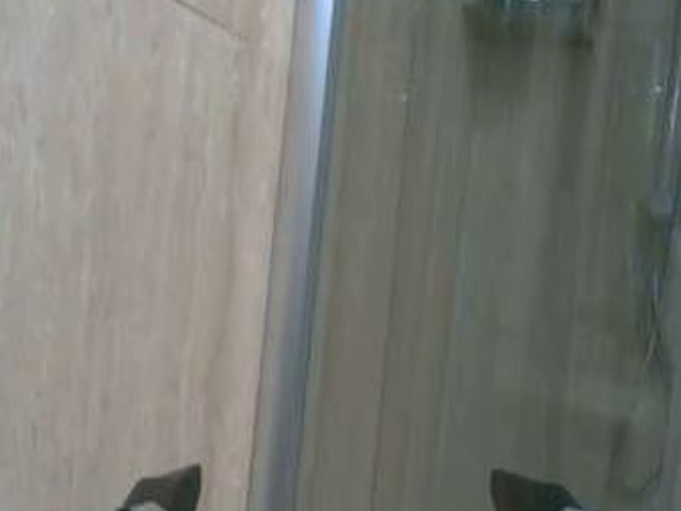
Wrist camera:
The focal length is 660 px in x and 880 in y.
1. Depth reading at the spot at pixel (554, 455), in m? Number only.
0.628
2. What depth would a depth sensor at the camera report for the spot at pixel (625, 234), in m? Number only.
0.608
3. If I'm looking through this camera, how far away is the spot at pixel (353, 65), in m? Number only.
0.687
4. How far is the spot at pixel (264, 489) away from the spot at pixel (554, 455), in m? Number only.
0.289
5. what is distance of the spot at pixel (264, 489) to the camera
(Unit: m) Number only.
0.681
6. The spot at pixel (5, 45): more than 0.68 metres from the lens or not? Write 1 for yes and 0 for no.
0
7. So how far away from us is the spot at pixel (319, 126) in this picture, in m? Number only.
0.684
